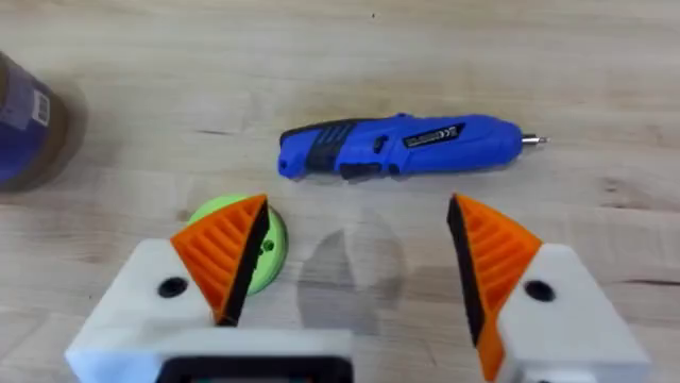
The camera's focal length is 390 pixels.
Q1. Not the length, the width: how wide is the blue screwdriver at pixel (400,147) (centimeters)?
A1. ~5.1 cm

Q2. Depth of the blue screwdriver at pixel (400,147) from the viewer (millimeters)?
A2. ~317 mm

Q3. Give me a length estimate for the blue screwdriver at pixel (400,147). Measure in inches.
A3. ~8.8 in

